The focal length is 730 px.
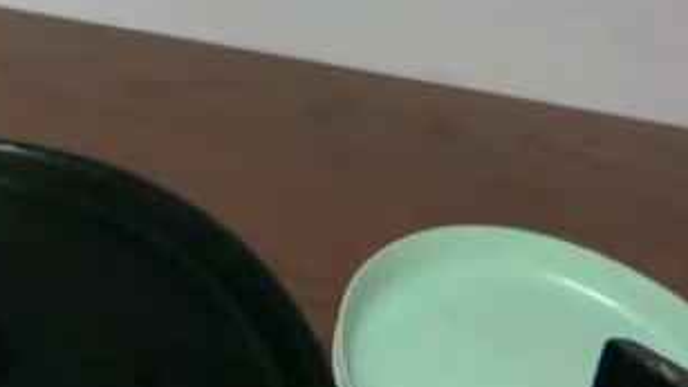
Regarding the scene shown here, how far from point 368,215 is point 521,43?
0.779 feet

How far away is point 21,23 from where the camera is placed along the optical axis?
0.554 metres

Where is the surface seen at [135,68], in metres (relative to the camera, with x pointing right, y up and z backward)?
(-0.158, 0.095, -0.529)

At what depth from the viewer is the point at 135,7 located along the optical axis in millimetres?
573

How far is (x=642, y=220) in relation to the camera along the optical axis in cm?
49.3

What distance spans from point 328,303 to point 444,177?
0.509 ft

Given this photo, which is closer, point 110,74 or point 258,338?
point 258,338

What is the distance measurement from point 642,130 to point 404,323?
0.354 m

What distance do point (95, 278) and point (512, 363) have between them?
195mm

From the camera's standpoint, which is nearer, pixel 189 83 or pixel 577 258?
pixel 577 258

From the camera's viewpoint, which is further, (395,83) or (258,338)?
(395,83)

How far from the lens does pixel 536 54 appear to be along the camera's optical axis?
594mm

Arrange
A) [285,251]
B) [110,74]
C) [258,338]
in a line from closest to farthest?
[258,338], [285,251], [110,74]

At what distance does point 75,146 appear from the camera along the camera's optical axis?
42.9cm

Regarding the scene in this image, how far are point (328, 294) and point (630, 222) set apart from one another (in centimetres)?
22.1

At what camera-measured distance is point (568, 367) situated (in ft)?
1.153

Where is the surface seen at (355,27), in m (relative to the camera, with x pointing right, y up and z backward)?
(0.007, 0.133, -0.583)

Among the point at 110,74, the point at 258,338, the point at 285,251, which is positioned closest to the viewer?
the point at 258,338

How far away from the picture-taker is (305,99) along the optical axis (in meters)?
0.540

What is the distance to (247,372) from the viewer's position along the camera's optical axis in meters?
0.315

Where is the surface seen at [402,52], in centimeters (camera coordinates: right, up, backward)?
(4.5, 11.4, -59.5)

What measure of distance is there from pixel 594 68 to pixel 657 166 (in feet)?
0.305

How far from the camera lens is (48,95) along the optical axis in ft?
1.550
